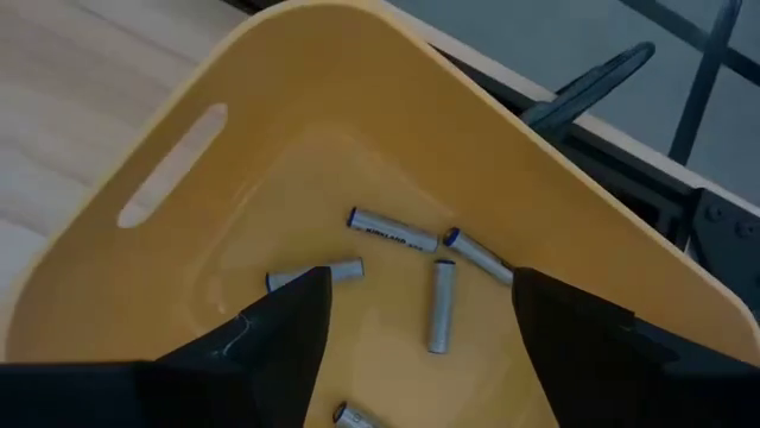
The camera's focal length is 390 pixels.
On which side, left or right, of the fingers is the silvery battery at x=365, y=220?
Left, no doubt.
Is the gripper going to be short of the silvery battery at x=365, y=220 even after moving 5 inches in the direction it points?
No.
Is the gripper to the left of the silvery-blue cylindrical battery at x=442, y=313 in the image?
Yes.
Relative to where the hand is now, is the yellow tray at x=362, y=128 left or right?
Should be left.
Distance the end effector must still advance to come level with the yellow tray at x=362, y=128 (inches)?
Estimated 3.5 inches.
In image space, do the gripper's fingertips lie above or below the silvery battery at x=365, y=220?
In the 2D image, the gripper's fingertips are below the silvery battery at x=365, y=220.
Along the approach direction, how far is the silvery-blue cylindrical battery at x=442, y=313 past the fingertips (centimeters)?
Still 6.3 centimeters.
